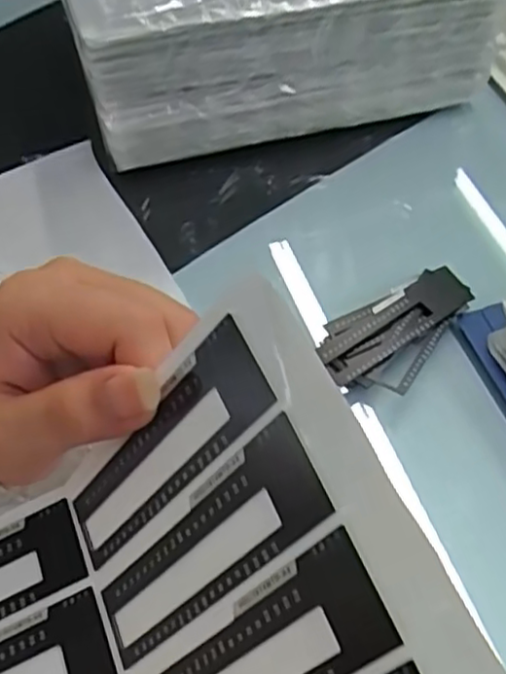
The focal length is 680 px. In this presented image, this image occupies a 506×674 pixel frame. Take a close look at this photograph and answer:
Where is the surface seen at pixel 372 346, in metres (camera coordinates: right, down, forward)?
(0.064, 0.007, 0.367)

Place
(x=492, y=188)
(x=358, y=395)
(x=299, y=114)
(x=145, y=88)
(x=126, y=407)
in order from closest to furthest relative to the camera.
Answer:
1. (x=126, y=407)
2. (x=358, y=395)
3. (x=145, y=88)
4. (x=299, y=114)
5. (x=492, y=188)

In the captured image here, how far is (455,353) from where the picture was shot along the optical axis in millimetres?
388

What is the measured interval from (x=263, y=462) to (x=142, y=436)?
0.154 ft

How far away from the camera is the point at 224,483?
0.569 ft

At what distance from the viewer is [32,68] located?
69.8 cm

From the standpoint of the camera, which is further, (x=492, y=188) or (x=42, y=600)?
(x=492, y=188)

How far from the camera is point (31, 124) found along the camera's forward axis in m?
0.86

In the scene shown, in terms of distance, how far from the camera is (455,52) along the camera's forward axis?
1.563 ft

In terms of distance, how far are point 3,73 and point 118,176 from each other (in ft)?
1.02

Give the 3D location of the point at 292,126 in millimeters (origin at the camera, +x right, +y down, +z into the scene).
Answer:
(27, -139, 491)

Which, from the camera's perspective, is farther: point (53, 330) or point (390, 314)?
point (390, 314)

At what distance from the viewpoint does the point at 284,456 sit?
0.544 feet

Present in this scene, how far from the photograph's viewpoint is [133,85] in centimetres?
43.3

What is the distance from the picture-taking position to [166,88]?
1.451 ft

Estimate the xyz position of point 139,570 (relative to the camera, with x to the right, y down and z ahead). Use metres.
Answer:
(-0.033, 0.068, 0.189)

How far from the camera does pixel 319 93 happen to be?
480mm

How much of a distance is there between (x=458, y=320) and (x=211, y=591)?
274 mm

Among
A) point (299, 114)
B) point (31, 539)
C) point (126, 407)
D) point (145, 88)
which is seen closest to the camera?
point (126, 407)

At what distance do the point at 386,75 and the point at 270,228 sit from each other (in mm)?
132

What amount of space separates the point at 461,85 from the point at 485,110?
3.0 centimetres

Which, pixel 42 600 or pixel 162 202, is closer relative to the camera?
pixel 42 600

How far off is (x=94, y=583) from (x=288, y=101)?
1.188 ft
